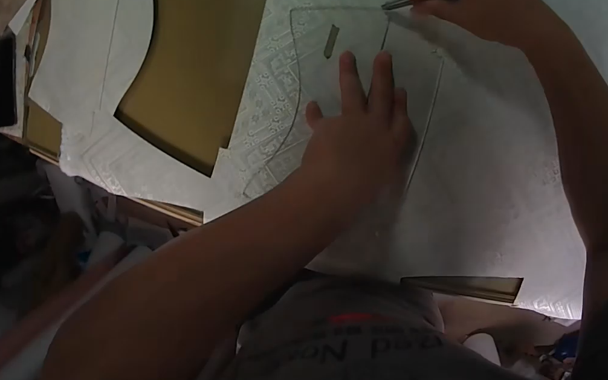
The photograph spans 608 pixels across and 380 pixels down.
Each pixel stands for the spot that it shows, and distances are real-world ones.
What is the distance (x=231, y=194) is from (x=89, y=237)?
60.99 inches

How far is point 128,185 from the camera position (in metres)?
0.462

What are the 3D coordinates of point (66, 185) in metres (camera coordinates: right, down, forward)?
(-1.173, 0.022, 1.570)

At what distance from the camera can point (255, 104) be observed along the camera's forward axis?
401 millimetres

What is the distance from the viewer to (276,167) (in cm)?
41.7

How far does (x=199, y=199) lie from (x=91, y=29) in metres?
0.282

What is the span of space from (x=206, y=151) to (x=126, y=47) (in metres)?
0.176

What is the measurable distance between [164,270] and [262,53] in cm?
25.9

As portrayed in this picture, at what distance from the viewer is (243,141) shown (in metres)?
0.415

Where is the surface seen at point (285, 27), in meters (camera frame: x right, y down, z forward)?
(-0.021, -0.175, 0.374)

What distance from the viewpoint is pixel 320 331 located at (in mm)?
360

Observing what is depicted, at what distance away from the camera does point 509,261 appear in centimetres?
39.6

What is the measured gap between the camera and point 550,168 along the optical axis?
360 millimetres

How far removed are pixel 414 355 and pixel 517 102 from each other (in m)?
0.279

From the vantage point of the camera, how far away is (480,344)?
1.370m

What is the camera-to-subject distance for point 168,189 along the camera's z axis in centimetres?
45.2

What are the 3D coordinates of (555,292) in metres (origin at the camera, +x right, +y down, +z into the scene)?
(0.329, 0.150, 0.396)

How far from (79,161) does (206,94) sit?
233 millimetres
